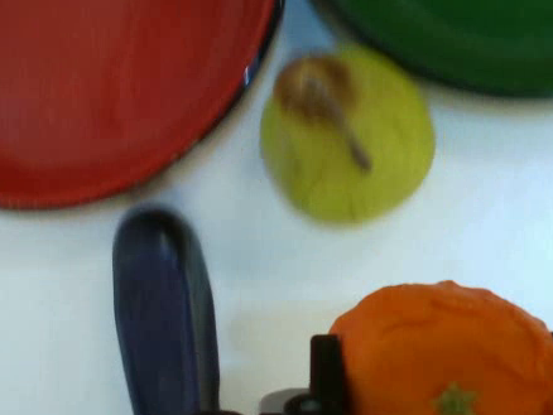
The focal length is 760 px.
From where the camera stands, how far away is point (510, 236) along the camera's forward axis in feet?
1.154

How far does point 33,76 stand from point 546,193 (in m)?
0.263

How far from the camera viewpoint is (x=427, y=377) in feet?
0.495

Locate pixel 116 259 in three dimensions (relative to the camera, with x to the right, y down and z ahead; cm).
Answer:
(-7.2, 2.4, 34.8)

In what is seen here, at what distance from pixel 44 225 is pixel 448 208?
20.6 cm

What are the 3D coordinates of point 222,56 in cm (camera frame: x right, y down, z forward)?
(-2.7, -7.6, 38.6)

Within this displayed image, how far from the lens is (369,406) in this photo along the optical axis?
0.152 meters

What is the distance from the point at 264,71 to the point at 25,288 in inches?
6.54

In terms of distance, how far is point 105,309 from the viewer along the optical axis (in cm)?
39.0

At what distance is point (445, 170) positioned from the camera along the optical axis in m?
0.361

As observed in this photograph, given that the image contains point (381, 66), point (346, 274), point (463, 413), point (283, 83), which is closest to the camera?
point (463, 413)

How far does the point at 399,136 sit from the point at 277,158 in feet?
0.169

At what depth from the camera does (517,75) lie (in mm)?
336

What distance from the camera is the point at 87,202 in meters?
0.364

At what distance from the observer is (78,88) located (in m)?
0.400

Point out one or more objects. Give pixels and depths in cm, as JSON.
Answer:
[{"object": "yellow-green pear", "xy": [346, 131], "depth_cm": 28.9}, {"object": "dark purple eggplant", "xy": [164, 317], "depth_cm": 34.0}]

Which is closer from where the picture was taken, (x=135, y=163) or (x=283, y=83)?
(x=283, y=83)

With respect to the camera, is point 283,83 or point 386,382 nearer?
point 386,382
